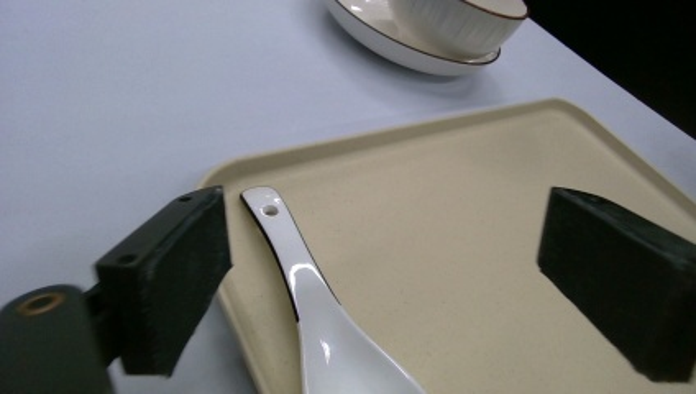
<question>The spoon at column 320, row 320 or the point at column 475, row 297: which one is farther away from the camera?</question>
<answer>The point at column 475, row 297</answer>
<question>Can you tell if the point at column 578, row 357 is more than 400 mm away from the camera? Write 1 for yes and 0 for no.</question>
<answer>0</answer>
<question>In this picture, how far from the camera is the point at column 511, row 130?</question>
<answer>29.7 cm</answer>
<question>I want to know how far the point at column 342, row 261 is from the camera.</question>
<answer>16.6 cm</answer>
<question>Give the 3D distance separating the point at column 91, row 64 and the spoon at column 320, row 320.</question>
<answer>18.5 cm</answer>
